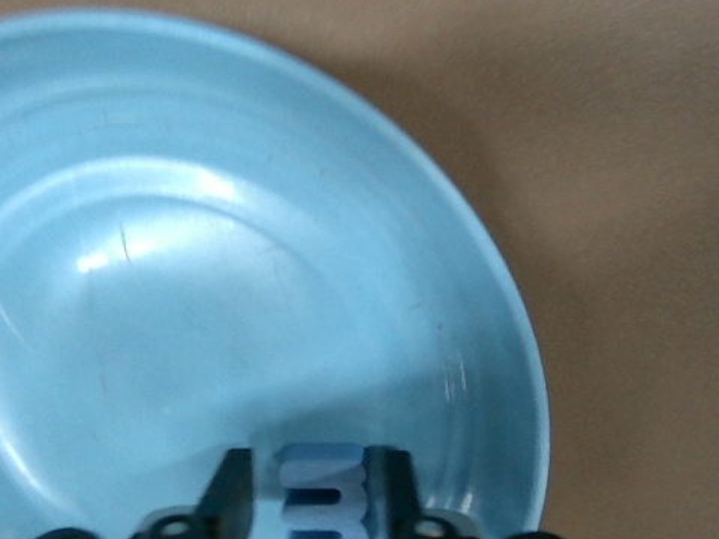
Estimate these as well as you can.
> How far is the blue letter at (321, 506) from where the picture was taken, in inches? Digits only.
6.1
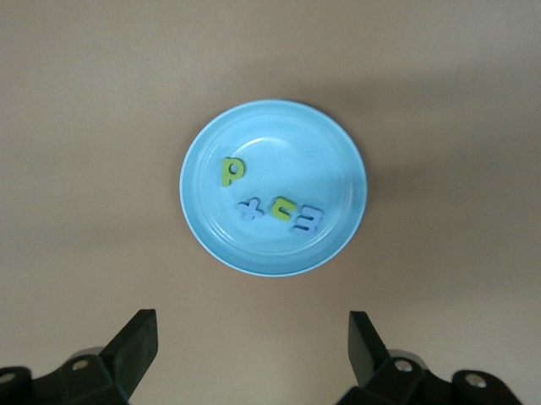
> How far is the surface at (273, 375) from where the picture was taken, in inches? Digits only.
18.6
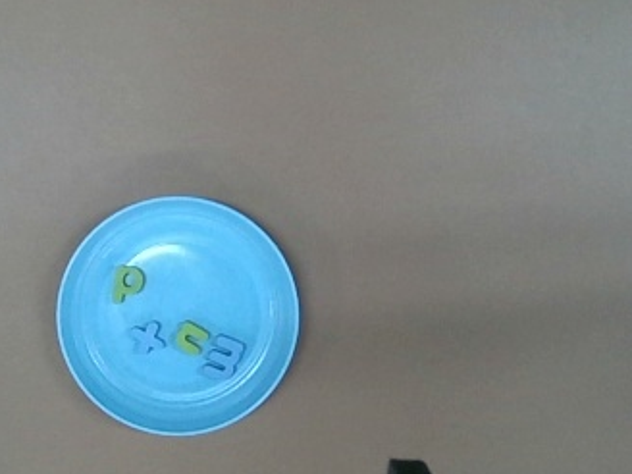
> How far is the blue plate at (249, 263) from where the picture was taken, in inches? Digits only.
24.8
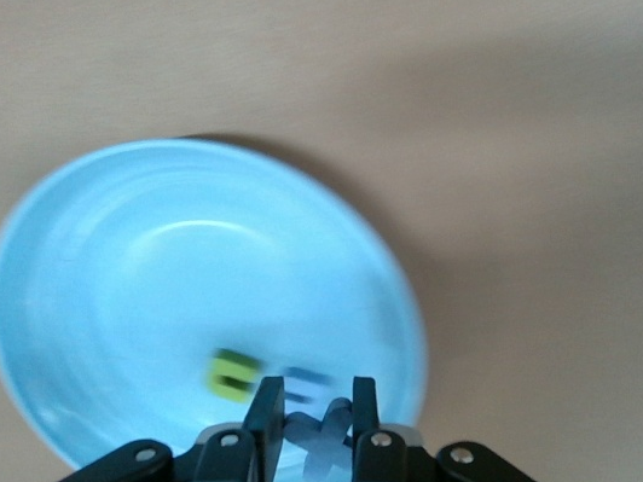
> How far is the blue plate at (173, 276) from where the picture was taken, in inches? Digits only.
8.9
